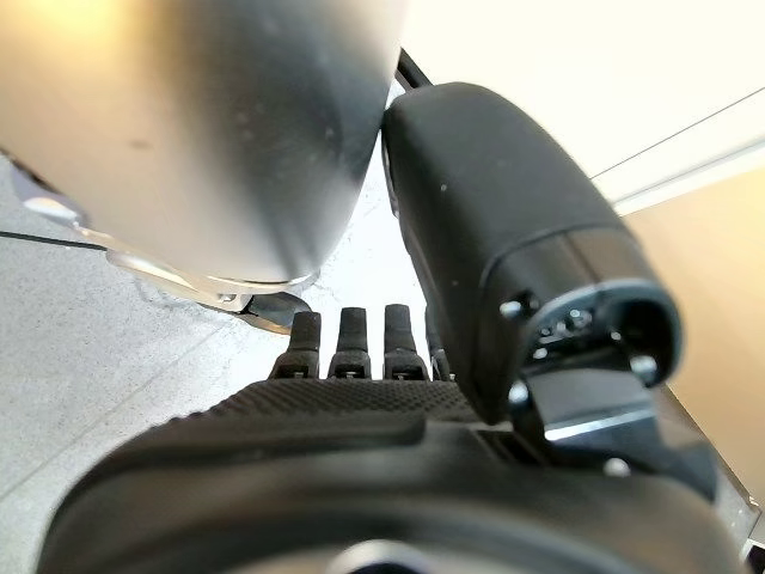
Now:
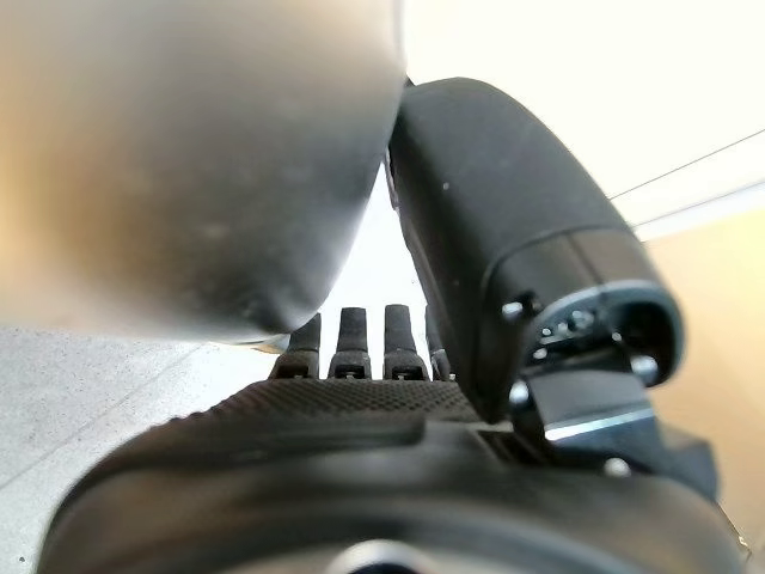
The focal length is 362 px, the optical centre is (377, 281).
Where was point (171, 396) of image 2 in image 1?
[192, 379]
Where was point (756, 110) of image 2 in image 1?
[753, 70]
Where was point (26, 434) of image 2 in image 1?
[55, 420]
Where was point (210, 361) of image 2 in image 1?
[227, 344]
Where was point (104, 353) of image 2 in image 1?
[125, 340]
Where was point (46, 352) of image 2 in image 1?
[68, 341]
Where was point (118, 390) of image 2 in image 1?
[141, 375]
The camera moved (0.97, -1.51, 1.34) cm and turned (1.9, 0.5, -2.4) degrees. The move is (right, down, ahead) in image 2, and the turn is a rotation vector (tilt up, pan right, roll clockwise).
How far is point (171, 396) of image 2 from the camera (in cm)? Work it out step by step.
Same point in image 1: (192, 379)
Lens distortion: small
Without the rotation = (192, 379) rotated by (-1.9, -0.5, 2.4) degrees = (182, 384)
Shift in y = 384 - 396 = -12 px
Pixels from centre = 384 - 281 = 103 px
Depth = (focal length * move down - pixels from centre * move ahead) / shift = (362 * (-1.51) - 103 * 1.34) / (-12) = (-546.62 - 138.02) / (-12) = -684.64 / (-12) = 57.1 cm
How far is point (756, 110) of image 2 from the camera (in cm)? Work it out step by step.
Same point in image 1: (753, 70)
Lens distortion: too large to triangulate
Depth: about 32.7 cm
